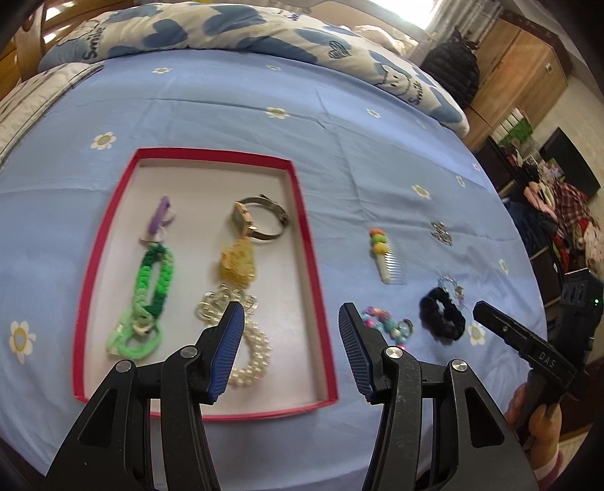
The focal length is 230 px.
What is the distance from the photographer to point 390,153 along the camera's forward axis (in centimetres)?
46.5

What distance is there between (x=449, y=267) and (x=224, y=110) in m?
0.490

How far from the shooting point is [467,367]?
60 mm

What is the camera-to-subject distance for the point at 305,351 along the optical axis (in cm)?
20.0

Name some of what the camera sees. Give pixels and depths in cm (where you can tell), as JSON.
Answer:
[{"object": "watch", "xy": [261, 221]}, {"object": "wardrobe", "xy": [517, 71]}, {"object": "blue-and-white quilt", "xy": [226, 30]}, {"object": "pearl bracelet", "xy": [253, 355]}, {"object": "purple clip", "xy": [162, 217], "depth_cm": 21.0}, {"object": "red-rimmed box", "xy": [316, 286], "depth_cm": 21.5}]

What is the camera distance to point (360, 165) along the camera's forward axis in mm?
392

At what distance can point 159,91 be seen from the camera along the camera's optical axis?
34.4 centimetres

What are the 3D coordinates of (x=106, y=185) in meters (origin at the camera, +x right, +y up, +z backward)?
(-0.234, 0.081, -0.219)

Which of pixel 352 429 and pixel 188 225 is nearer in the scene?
pixel 352 429

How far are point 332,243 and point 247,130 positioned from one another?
236 millimetres

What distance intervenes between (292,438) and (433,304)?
0.763ft

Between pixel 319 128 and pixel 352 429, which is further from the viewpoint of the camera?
pixel 319 128

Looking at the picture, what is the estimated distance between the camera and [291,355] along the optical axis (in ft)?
0.638

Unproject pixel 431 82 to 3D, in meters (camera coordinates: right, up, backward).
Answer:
(0.711, 0.846, -0.797)

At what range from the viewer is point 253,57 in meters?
0.556

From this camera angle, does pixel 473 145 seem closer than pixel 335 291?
No

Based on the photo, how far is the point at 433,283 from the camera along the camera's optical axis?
305mm

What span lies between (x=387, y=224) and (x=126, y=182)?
36.4 cm
